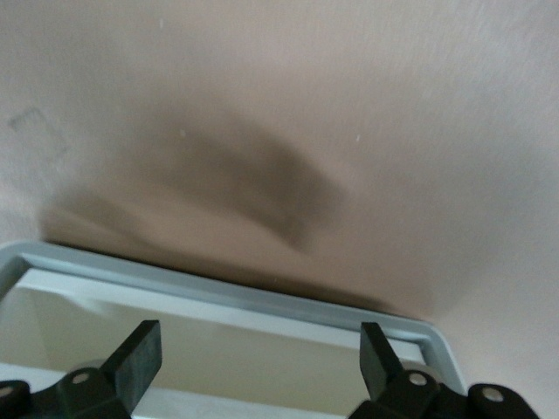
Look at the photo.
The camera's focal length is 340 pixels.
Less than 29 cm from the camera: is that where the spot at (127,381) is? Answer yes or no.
Yes.
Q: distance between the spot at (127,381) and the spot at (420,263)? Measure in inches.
6.4
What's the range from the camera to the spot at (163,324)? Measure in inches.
7.9
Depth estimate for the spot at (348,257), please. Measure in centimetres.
20.1
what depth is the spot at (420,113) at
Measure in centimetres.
14.6
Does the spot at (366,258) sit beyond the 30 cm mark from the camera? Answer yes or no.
No.
